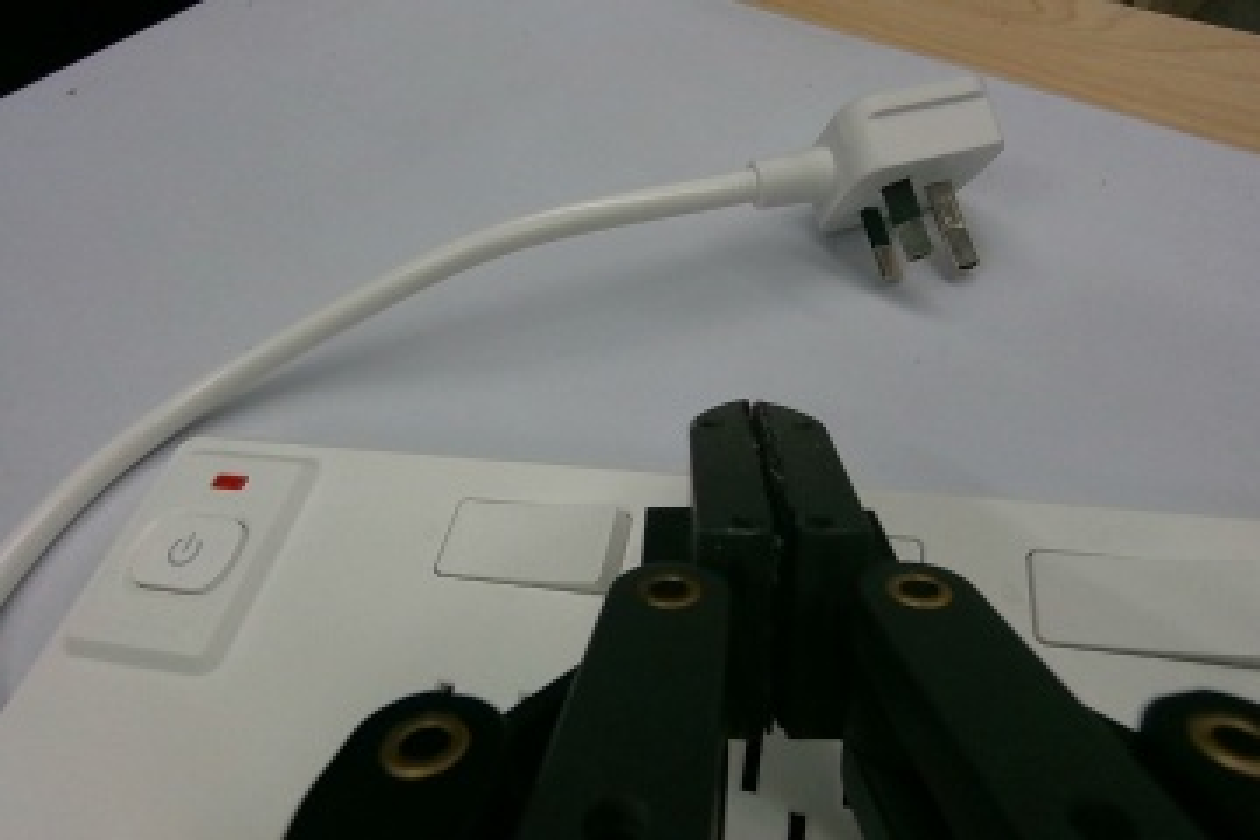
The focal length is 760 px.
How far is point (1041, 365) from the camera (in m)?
0.16
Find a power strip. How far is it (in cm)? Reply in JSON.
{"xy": [327, 579], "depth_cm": 12.0}
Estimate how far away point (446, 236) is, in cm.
20.9
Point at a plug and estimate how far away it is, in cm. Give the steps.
Location: (911, 141)
Opposite edges: (874, 97), (892, 279)
Span in the image = √((892 - 874)² + (279 - 97)²) = 183 px
Physical span ≈ 3.9 cm
Depth = focal length · physical span / span in the image = 760 · 3.9 / 183 = 16.2 cm
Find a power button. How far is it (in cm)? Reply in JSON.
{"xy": [187, 547], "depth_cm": 12.5}
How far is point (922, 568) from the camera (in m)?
0.07
